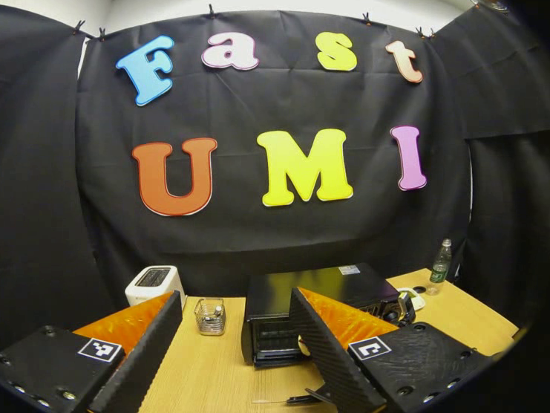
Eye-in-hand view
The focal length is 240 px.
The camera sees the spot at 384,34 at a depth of 0.750 m.
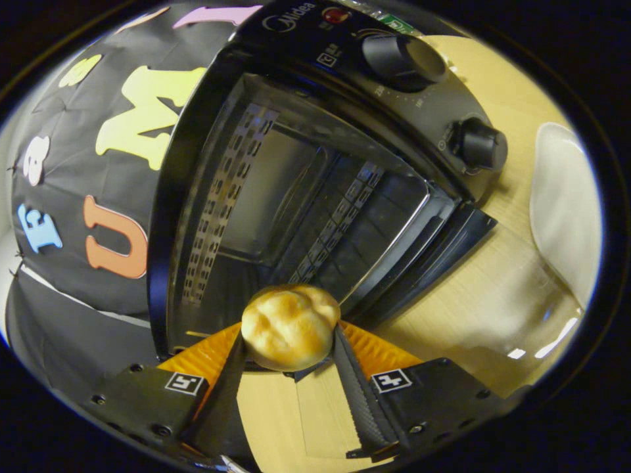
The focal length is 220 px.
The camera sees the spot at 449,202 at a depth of 0.139 m.
